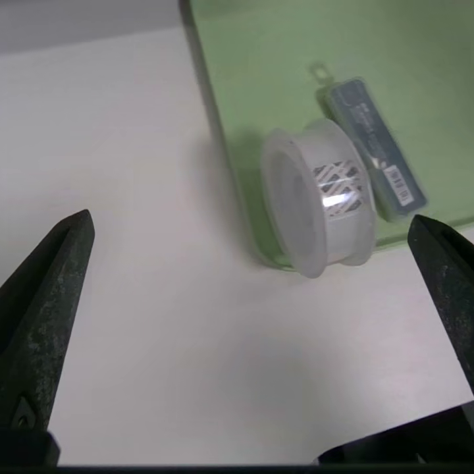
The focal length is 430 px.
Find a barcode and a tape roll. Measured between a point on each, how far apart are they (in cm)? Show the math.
Barcode: pixel (392, 172), depth: about 35.0 cm
Tape roll: pixel (318, 193), depth: about 24.7 cm
Difference across the image: about 9.0 cm
Depth difference = 35.0 - 24.7 = 10.3 cm
Total distance = sqrt(difference across the image^2 + depth difference^2) = sqrt(9.0^2 + 10.3^2) = 13.7 cm
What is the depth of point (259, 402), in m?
0.327
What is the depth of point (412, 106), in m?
0.377
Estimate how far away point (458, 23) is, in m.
0.395
